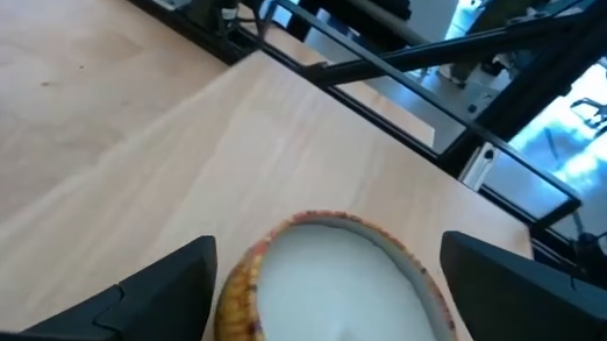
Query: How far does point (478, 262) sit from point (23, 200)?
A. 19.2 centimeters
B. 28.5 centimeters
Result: B.
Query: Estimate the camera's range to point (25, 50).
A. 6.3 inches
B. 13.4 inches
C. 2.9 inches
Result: B.
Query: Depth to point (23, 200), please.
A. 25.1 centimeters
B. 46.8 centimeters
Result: A.
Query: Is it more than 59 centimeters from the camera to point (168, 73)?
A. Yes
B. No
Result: B.
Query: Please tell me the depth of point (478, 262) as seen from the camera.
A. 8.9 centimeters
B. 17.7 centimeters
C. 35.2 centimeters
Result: A.
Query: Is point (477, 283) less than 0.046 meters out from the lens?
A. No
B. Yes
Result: A.
